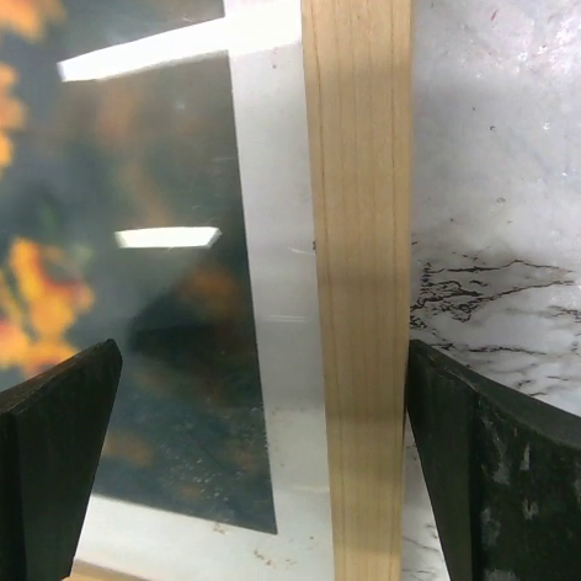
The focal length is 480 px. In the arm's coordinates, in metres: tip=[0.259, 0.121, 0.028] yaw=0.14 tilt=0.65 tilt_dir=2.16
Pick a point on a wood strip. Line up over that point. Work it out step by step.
Wood strip: pixel (356, 30)
Where the gripper would land: (263, 346)
Gap right in the image ≈ 0.030 m
Gap up in the image ≈ 0.086 m
Image right, in the arm's axes = (cos(yaw), sin(yaw)) = (cos(0.14), sin(0.14)) = (0.990, 0.140)
Image up, in the arm's axes = (-sin(yaw), cos(yaw)) = (-0.140, 0.990)
Move = gap right * image right + gap up * image up = 0.030 * (0.990, 0.140) + 0.086 * (-0.140, 0.990) = (0.018, 0.089) m
Target = tip + move = (0.259, 0.121) + (0.018, 0.089) = (0.277, 0.210) m
Length of the move = sqrt(0.018^2 + 0.089^2) = 0.091 m
Lined up before moving (within 0.02 m)? 0.091 >= 0.02, so no
